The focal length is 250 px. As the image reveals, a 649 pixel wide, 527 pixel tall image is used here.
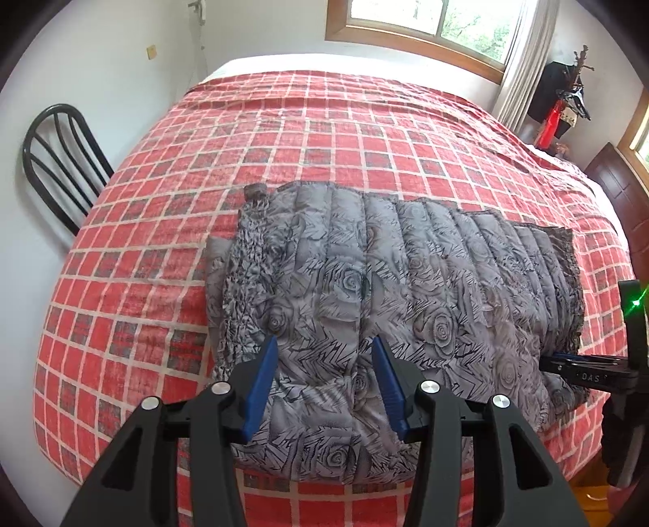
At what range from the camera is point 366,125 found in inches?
16.25

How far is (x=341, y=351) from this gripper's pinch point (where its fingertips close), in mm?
40

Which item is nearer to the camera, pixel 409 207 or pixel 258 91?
pixel 409 207

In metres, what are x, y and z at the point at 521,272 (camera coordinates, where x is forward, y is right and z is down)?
(0.209, 0.215, -0.003)

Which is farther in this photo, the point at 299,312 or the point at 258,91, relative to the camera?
the point at 258,91

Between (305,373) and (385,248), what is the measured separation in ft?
0.404

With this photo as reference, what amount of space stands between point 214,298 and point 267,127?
356 mm

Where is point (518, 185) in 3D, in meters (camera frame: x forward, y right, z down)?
(0.376, 0.405, -0.187)

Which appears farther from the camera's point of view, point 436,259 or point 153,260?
point 153,260

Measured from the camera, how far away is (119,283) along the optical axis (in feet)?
0.791

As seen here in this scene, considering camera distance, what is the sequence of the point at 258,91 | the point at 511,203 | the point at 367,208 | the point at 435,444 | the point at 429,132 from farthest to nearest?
the point at 258,91 > the point at 429,132 > the point at 511,203 > the point at 367,208 > the point at 435,444

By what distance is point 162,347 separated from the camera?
0.685 feet

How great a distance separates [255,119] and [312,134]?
0.135m

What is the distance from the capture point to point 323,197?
0.795 feet

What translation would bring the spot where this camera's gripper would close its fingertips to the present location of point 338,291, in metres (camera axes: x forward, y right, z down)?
(0.055, 0.011, -0.023)

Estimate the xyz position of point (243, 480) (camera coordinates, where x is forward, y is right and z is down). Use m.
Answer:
(0.154, -0.070, 0.178)

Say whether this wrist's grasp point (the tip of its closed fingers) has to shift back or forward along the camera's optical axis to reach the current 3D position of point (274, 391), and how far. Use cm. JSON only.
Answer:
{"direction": "forward", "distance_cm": 2.1}

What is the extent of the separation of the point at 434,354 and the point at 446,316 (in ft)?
0.106

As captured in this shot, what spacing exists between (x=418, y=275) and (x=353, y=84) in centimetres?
63.8

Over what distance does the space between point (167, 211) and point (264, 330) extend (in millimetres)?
254

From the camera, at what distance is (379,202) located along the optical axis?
25.6 cm

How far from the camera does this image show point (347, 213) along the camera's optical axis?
0.234 meters

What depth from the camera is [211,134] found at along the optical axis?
0.391 metres

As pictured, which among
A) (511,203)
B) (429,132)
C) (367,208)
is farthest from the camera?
(429,132)

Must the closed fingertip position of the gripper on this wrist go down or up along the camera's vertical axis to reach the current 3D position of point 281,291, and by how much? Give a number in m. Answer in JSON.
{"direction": "up", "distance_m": 0.023}

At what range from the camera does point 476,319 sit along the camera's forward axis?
17.4 cm

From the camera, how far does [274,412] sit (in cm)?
14.3
